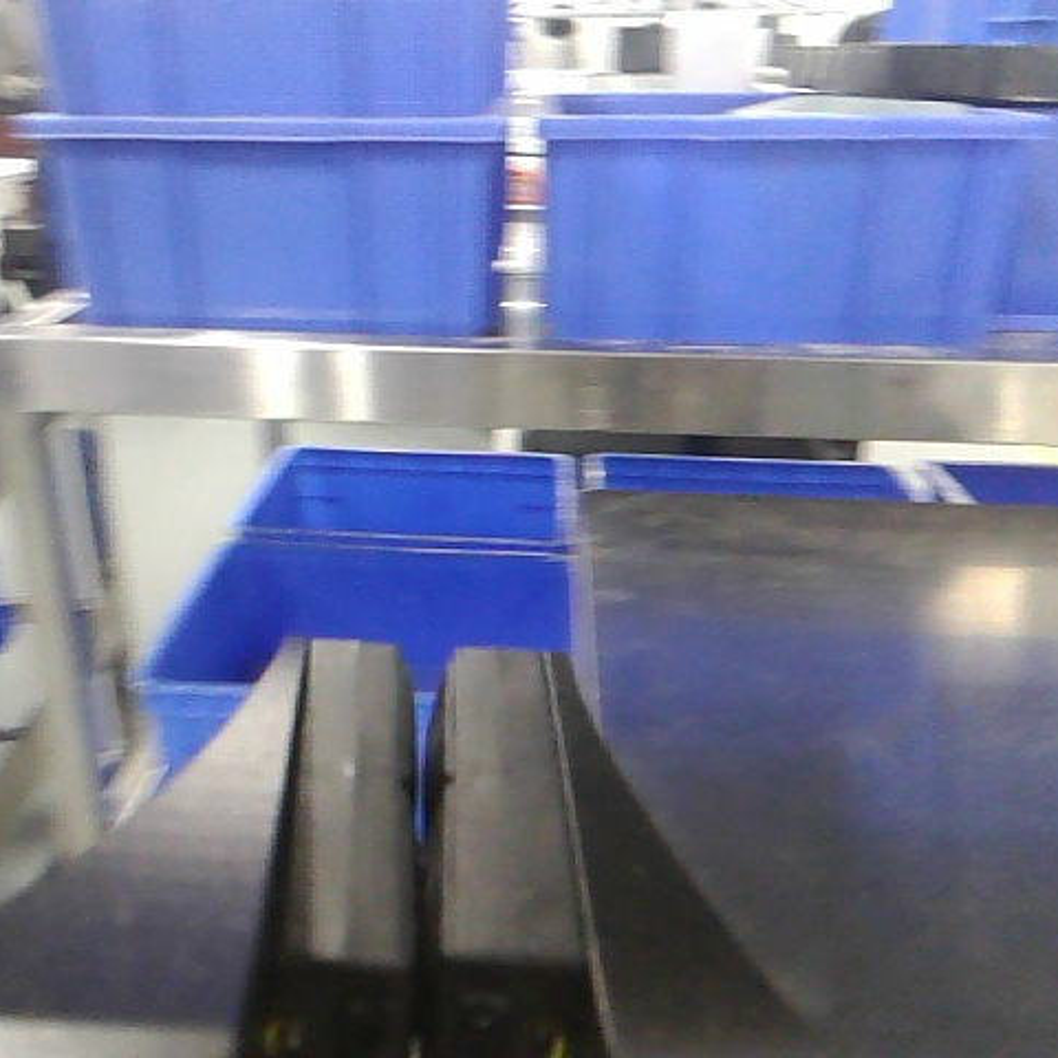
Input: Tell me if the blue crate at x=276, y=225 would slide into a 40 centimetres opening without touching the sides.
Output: Yes.
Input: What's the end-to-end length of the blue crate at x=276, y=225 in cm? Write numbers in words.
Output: Thirty-three centimetres.
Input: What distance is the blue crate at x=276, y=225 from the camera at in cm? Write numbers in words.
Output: Seventy-nine centimetres.
